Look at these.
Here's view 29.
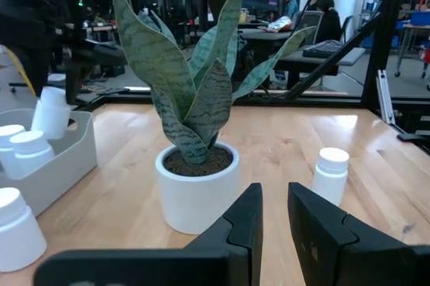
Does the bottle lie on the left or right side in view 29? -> left
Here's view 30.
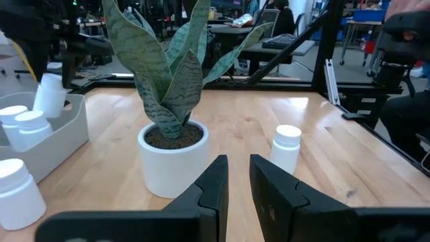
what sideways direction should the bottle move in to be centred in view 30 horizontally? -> right
